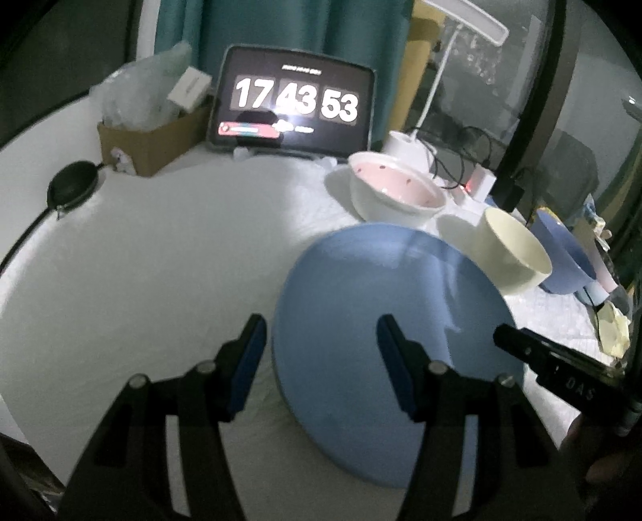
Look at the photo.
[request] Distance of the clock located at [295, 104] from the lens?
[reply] approximately 312 millimeters
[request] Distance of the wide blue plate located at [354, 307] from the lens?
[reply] approximately 179 millimeters
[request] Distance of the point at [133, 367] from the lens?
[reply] approximately 113 millimeters
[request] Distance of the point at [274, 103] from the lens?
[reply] approximately 304 millimeters
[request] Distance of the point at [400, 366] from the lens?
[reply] approximately 83 millimeters
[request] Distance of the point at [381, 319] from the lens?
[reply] approximately 110 millimeters
